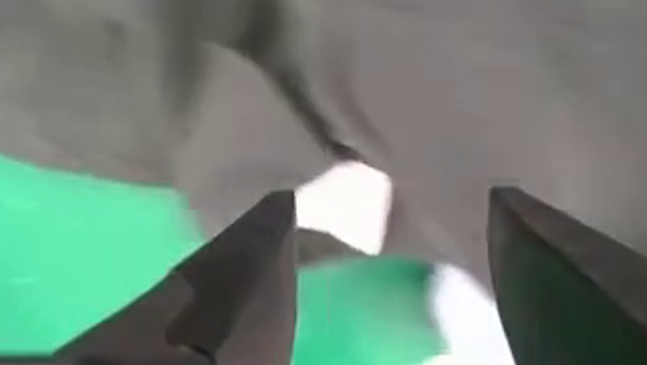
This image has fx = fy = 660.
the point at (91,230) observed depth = 28.5 cm
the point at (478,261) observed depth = 22.8 cm
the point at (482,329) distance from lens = 26.4 cm
